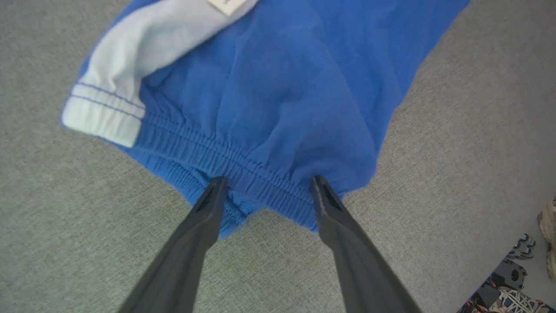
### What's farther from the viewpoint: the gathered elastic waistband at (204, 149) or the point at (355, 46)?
the point at (355, 46)

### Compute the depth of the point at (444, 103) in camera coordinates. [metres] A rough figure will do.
0.17 m

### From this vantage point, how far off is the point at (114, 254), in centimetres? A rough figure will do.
13 cm

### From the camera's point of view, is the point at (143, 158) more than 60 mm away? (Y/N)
Y

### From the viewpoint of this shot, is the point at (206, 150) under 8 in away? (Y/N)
Y

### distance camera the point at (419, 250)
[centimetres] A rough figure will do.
16 cm

